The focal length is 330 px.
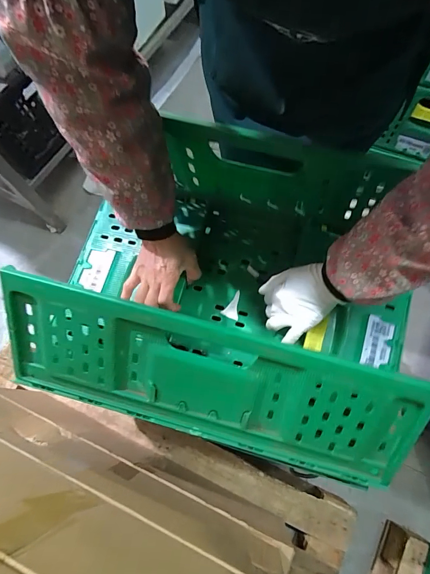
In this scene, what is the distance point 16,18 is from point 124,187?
17.3 centimetres

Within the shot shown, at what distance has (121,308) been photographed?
0.448 m

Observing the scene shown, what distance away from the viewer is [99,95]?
371 millimetres

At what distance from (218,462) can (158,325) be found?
538 millimetres

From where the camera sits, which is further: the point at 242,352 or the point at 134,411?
the point at 134,411

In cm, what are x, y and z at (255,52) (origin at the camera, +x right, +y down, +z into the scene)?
(6.4, -35.3, 52.2)

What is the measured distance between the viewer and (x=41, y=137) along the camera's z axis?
43.49 inches

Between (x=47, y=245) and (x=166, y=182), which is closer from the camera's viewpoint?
(x=166, y=182)

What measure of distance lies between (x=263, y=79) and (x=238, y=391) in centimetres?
48.5

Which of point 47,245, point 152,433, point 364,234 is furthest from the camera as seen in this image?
point 47,245

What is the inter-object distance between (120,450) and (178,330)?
1.828 feet

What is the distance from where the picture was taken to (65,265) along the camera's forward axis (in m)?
1.297

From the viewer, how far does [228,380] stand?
1.470 feet

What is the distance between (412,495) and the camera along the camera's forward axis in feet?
2.849

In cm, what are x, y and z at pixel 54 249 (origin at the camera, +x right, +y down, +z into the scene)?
(-59.2, -13.1, 130.5)

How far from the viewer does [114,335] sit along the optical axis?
46.0 cm

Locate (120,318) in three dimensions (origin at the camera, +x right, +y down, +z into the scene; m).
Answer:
(-0.124, 0.044, 0.449)

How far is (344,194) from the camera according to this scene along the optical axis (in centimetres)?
50.3

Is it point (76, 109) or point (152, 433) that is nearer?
point (76, 109)

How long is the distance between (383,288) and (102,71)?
365mm

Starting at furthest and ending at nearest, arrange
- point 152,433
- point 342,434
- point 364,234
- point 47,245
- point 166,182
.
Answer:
point 47,245 > point 152,433 > point 166,182 > point 342,434 > point 364,234

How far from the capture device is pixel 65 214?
1314mm

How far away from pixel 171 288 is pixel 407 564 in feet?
2.936
